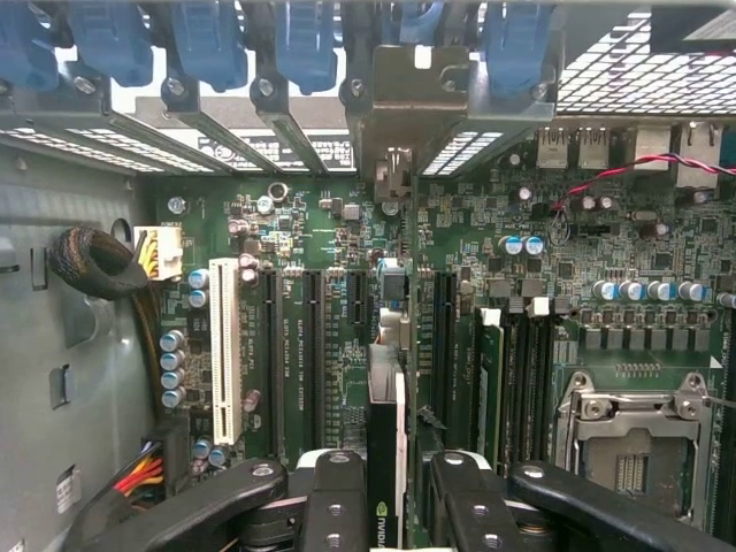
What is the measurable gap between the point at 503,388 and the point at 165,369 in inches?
6.35

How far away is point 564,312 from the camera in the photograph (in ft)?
0.649

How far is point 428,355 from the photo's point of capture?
218 millimetres

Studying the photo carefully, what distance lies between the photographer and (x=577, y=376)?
0.714ft

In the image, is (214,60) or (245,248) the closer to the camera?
(214,60)

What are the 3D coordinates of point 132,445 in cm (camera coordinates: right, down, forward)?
(-10.8, 7.6, 20.7)

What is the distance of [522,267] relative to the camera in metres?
0.213

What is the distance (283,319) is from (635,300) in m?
0.168

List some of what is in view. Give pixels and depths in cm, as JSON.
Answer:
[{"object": "blue clips", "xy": [206, 40], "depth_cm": 8.6}, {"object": "gpu", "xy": [388, 421], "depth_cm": 12.4}, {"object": "green board", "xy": [286, 230], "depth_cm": 21.3}]

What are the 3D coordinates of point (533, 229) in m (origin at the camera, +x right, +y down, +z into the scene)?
(0.078, -0.024, 0.212)

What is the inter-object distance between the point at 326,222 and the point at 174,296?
0.081 meters

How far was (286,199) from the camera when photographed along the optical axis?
0.695 ft

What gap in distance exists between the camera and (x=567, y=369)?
21.8 cm

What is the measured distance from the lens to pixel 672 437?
21.9cm

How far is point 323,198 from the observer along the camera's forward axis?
0.695ft

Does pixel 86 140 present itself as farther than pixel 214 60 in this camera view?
Yes

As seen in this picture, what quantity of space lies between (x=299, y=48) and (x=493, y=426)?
0.178 metres

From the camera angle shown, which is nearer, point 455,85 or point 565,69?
point 455,85
